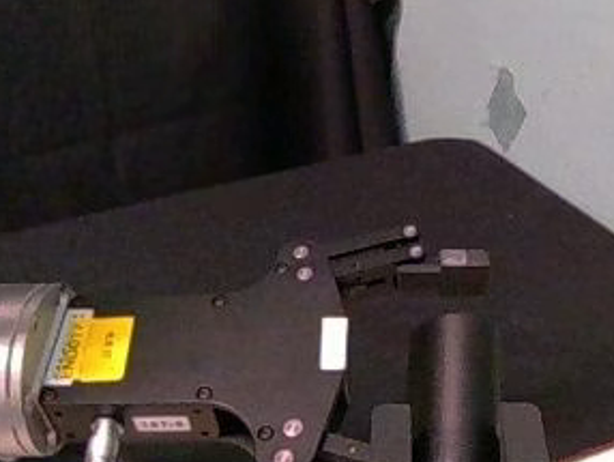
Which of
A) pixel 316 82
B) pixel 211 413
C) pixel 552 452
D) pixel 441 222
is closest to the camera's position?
pixel 211 413

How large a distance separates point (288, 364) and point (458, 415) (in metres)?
0.13

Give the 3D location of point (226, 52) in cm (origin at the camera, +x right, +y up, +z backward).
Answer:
(-8.7, 19.7, -93.5)

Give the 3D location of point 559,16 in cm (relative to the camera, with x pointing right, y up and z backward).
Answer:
(18.3, 15.6, -58.8)

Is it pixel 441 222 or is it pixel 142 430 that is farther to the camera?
pixel 441 222

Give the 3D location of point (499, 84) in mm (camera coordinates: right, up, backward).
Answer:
(164, 125, -703)

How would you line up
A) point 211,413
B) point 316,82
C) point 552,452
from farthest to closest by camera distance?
point 316,82
point 552,452
point 211,413

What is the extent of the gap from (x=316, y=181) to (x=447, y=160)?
116 millimetres

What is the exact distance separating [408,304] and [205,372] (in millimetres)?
268

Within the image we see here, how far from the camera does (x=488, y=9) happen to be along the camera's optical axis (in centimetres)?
68.8

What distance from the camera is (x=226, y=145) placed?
38.35 inches

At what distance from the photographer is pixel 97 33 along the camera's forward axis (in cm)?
88.0

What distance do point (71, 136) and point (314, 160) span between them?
258 millimetres

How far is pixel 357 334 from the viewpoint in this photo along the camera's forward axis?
0.51 m

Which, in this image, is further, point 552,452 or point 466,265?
point 552,452

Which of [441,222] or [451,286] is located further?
[441,222]

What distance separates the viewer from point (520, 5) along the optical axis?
2.085 feet

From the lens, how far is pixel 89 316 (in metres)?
0.30

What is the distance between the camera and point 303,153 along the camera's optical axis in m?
0.98

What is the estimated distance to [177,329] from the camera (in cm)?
29.0

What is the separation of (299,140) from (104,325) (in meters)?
0.70

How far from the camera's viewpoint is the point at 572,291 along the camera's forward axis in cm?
51.7

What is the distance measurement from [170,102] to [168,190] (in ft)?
0.33
